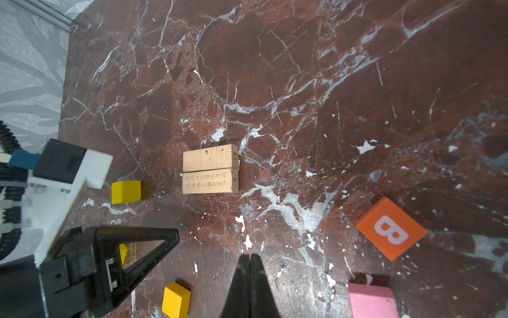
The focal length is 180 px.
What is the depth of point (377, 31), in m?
0.156
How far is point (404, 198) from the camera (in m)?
0.136
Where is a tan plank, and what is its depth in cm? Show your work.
Location: (219, 157)
Opposite edges: (209, 147), (211, 169)
Span in pixels = √((211 - 209)² + (169 - 147)²) = 22 px
True span ≈ 2.5 cm
Distance = focal length · true span / span in pixels = 180 · 2.5 / 22 = 20.5 cm
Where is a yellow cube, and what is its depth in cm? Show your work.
Location: (177, 295)
Opposite edges: (163, 298), (189, 302)
Span in pixels = √((189 - 163)² + (302 - 298)²) = 26 px
True span ≈ 3.4 cm
Distance = focal length · true span / span in pixels = 180 · 3.4 / 26 = 23.5 cm
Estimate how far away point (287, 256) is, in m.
0.174
